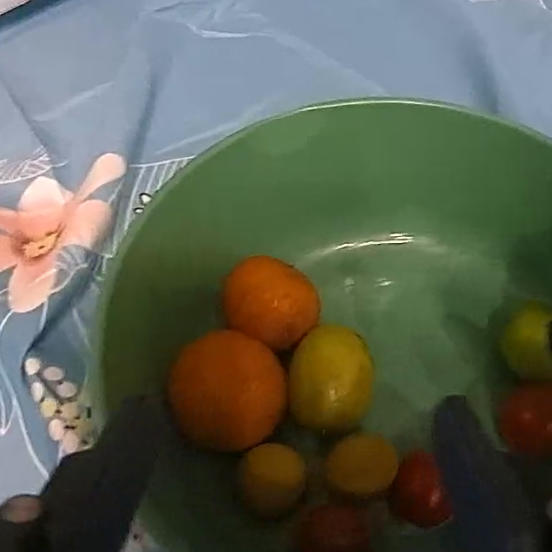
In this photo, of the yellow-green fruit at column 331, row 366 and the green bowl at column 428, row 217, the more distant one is the green bowl.
